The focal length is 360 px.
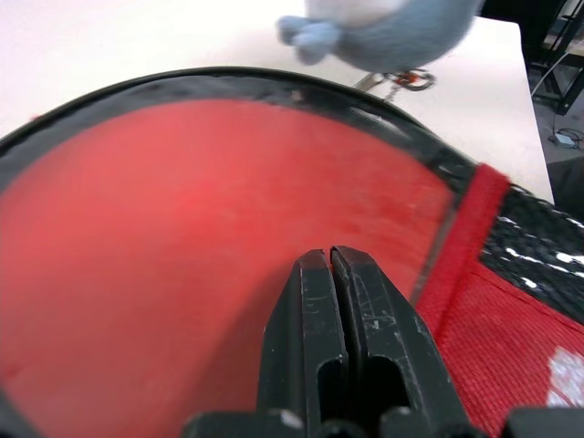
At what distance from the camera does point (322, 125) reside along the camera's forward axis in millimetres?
160

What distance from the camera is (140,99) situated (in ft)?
0.502

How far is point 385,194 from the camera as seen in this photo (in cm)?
13.8

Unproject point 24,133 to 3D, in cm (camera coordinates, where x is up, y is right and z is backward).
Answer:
(3.3, -10.1, -13.5)

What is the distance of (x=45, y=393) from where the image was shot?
0.086 m

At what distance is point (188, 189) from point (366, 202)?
6.5 centimetres

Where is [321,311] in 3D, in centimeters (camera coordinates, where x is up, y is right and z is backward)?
(-1.7, 0.6, -6.8)

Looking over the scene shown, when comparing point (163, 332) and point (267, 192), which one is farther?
point (267, 192)

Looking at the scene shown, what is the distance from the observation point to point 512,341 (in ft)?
0.332

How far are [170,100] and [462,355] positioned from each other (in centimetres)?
14.5

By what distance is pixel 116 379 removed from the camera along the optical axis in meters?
0.089

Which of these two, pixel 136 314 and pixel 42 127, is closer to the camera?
pixel 136 314

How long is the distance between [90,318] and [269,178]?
0.075 meters

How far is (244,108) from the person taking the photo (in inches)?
6.38

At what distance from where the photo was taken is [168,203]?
0.411ft

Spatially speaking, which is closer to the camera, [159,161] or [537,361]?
[537,361]

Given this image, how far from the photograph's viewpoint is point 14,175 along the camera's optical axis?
12.6 cm

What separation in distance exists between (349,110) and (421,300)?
0.311 ft

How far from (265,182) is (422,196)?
6.0 cm

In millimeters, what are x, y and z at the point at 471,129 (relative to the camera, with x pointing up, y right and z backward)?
(64, 124, -247)
